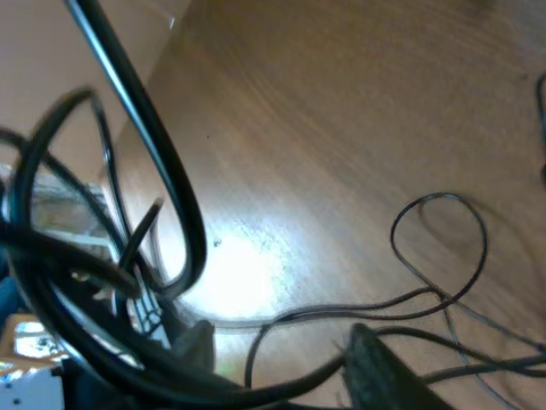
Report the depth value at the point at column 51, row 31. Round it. ~0.65 m
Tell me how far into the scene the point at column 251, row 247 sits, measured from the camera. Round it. ~0.47 m
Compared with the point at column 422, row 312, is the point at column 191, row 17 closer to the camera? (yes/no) No
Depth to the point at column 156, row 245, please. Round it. ~0.63 m
